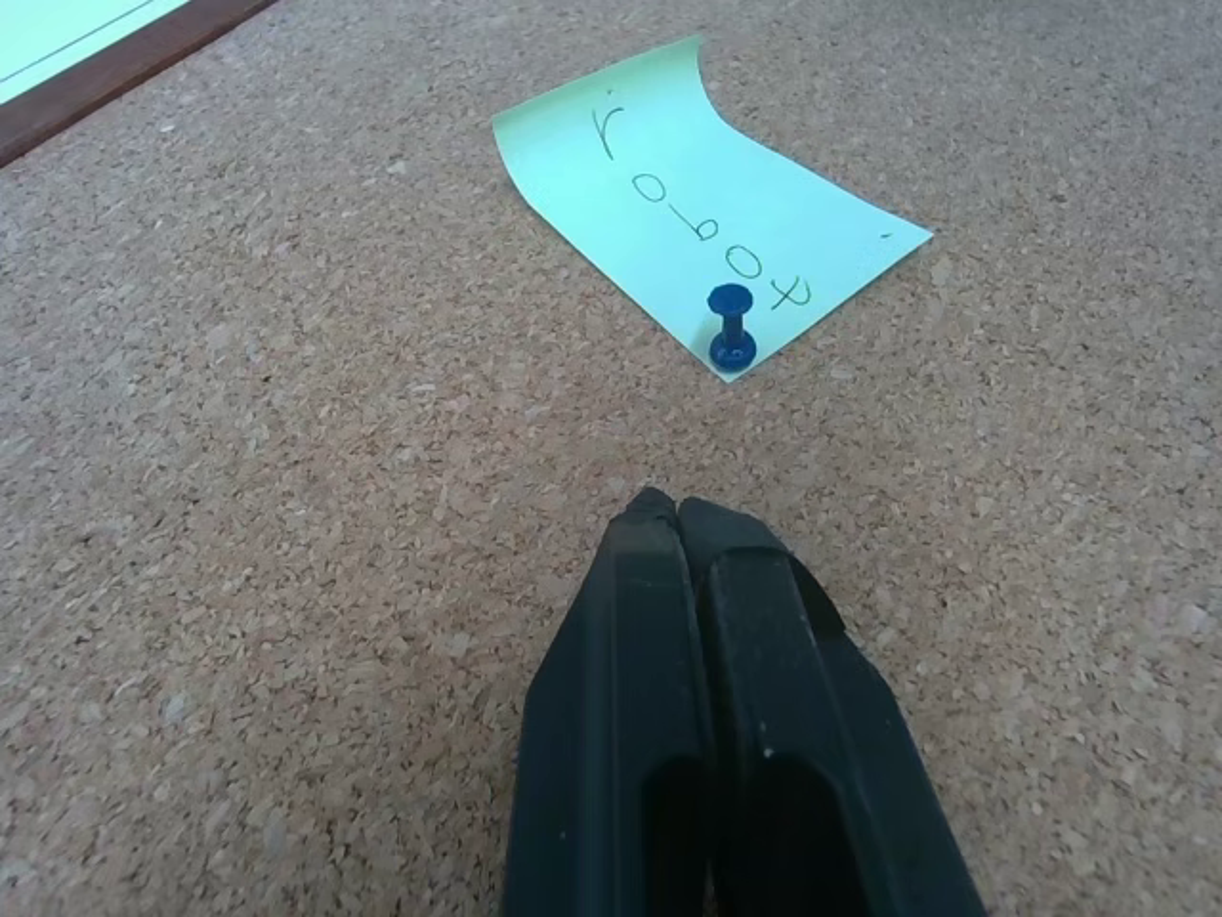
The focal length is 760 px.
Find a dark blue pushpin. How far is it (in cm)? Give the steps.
Pixel: (732, 352)
Endpoints: (729, 283), (733, 371)
Apparent span = √((733 − 729)² + (371 − 283)²) = 88 px
Physical span ≈ 1.5 cm
Depth = focal length × physical span / apparent span = 760 × 1.5 / 88 = 13.0 cm
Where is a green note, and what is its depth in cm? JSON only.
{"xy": [680, 209], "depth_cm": 14.8}
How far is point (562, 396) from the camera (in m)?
0.123
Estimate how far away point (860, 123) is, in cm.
16.5
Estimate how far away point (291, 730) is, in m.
0.094
